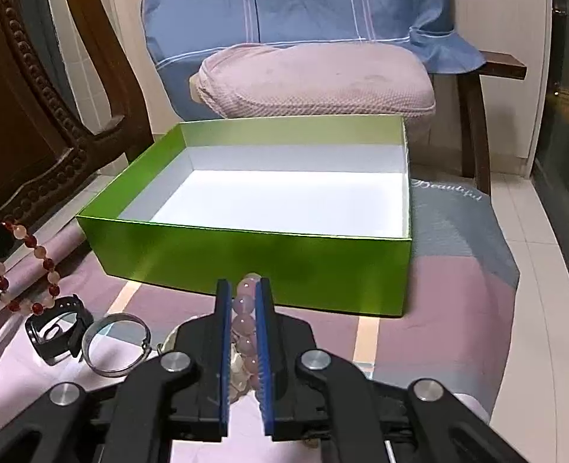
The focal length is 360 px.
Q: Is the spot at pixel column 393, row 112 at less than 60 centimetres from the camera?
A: Yep
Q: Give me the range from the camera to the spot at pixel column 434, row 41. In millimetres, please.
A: Approx. 817 millimetres
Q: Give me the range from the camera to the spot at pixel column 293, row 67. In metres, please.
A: Approx. 0.550 metres
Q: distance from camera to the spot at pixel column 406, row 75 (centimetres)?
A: Approx. 49.3 centimetres
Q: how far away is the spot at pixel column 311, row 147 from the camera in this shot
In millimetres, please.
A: Approx. 408 millimetres
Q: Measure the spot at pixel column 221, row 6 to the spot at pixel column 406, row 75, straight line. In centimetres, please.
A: Approx. 72.0 centimetres
